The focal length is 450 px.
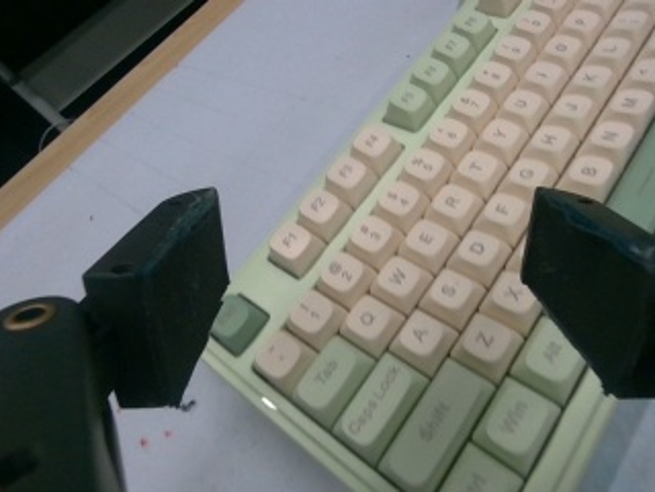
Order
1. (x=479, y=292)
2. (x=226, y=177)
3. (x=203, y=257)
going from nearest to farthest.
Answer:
(x=203, y=257) < (x=479, y=292) < (x=226, y=177)

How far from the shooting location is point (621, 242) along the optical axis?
7.5 cm

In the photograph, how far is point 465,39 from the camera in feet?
0.686

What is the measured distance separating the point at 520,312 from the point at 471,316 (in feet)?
0.055

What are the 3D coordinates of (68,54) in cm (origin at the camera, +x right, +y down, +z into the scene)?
(-80.8, -59.9, 143.0)

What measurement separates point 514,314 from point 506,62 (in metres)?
0.122

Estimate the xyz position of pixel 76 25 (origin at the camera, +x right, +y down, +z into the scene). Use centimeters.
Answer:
(-77.8, -68.5, 142.0)

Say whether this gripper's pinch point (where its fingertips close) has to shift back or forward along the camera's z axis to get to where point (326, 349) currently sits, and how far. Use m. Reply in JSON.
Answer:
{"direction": "forward", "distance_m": 0.047}

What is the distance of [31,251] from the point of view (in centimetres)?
30.7

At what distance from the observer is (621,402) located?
0.141 meters

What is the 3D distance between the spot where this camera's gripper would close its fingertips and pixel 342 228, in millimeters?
78

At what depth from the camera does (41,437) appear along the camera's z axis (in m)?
0.052

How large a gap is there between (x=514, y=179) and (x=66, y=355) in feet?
0.505

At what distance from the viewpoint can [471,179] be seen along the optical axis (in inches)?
6.79

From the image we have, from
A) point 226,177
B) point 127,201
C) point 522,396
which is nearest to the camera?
point 522,396

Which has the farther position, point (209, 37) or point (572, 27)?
point (209, 37)

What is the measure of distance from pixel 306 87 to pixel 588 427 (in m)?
0.254

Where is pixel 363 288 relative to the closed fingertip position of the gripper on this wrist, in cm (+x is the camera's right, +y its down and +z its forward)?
(0.3, 2.0, 5.8)

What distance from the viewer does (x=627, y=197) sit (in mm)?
148

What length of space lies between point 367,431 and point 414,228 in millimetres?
75

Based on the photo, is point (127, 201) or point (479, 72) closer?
point (479, 72)

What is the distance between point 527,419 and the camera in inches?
4.87

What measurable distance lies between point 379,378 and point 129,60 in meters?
1.712

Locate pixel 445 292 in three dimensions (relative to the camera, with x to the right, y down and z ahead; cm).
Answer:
(4.1, 1.6, 15.2)

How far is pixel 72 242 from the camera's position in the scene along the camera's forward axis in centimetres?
29.6

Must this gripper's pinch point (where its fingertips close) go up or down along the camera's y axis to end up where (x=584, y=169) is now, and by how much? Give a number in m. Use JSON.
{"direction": "up", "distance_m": 0.024}

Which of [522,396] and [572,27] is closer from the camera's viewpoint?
[522,396]
